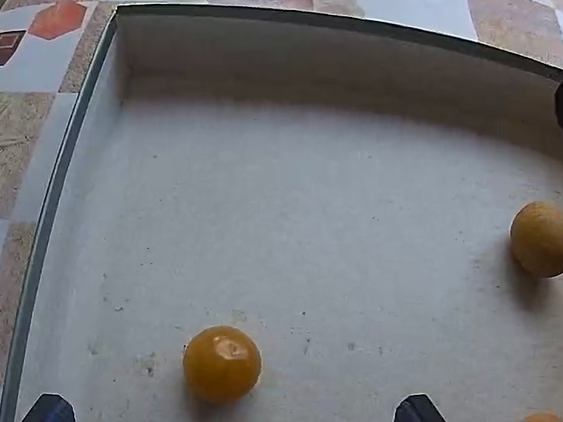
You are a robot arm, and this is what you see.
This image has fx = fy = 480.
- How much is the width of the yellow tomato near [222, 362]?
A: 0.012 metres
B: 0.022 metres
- B
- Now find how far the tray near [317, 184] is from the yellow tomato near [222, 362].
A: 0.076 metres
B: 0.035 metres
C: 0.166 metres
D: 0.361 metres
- A
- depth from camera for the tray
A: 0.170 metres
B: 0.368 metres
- A
